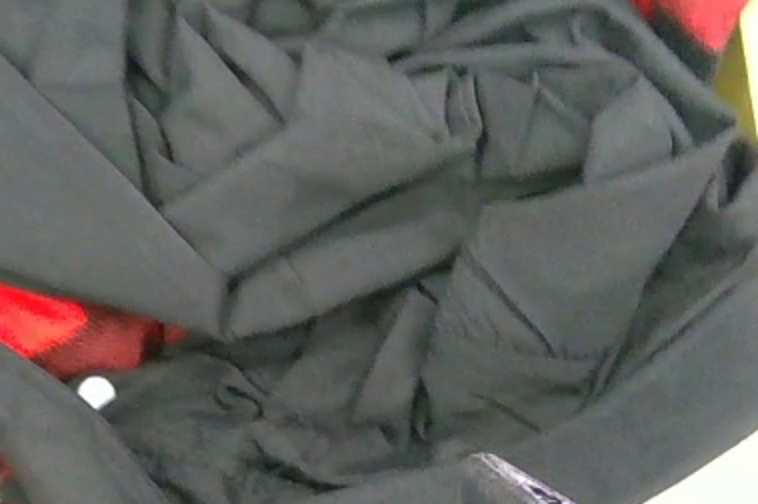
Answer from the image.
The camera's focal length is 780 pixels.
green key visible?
no
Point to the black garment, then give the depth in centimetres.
(281, 197), 21cm
